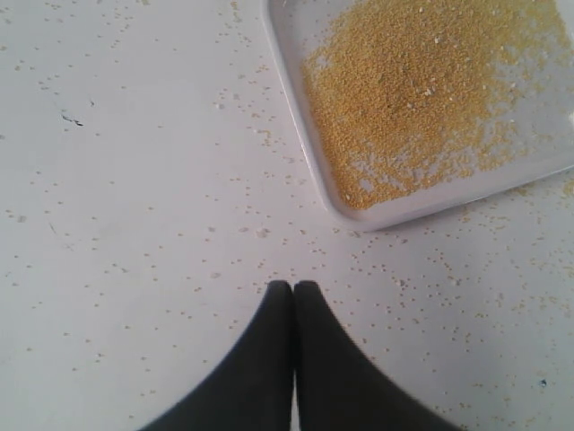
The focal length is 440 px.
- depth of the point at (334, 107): 0.315 m
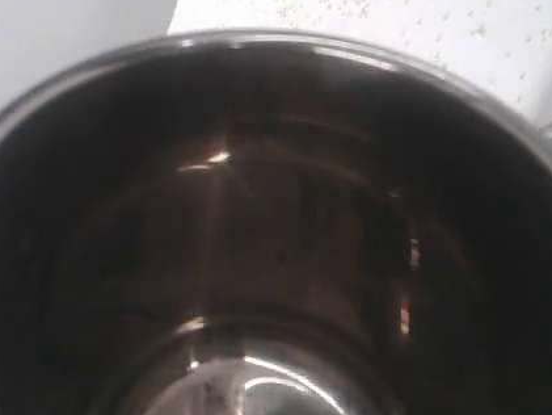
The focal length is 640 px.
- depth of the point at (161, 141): 0.114 m
